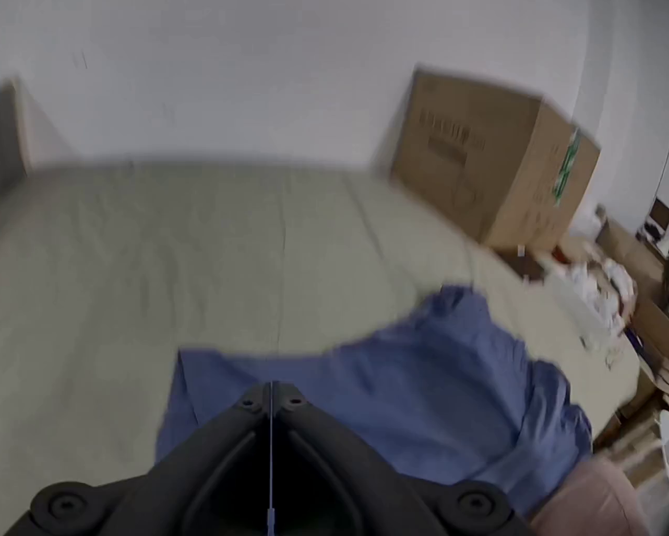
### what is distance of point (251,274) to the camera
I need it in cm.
49.8

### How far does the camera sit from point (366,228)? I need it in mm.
759

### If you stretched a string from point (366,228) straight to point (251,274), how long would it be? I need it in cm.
36.3

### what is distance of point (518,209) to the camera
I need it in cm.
80.1

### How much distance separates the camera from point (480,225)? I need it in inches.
33.7

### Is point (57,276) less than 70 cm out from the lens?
Yes

